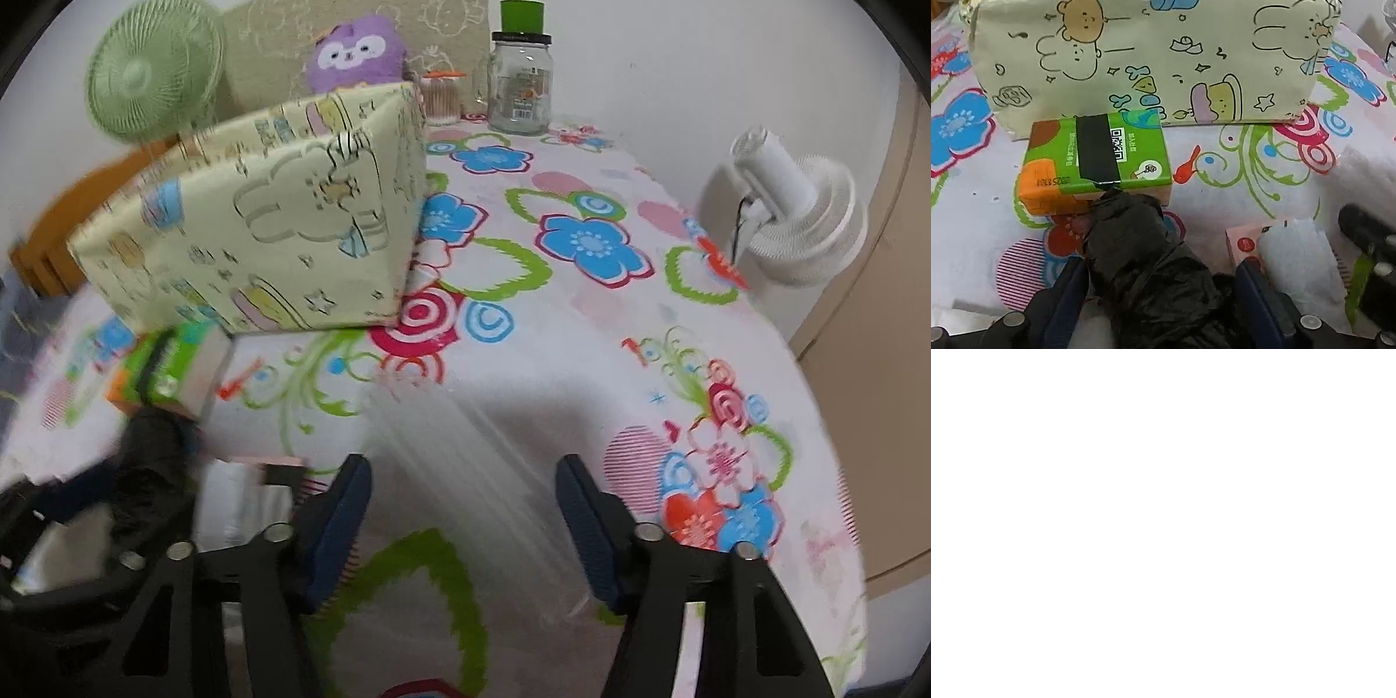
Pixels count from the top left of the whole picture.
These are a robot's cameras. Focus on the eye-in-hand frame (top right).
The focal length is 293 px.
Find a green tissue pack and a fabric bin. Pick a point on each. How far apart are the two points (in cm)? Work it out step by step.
Green tissue pack: pixel (1099, 159), depth ≈ 13.3 cm
Fabric bin: pixel (1156, 45), depth ≈ 12.6 cm
Gap across the image ≈ 6.0 cm
Depth gap = 13.3 - 12.6 = 0.7 cm
Straight-line distance = √(gap across the image² + depth gap²) = √(6.0² + 0.7²) = 6.0 cm
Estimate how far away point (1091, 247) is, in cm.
11.3
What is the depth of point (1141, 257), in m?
0.104
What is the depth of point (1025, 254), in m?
0.131
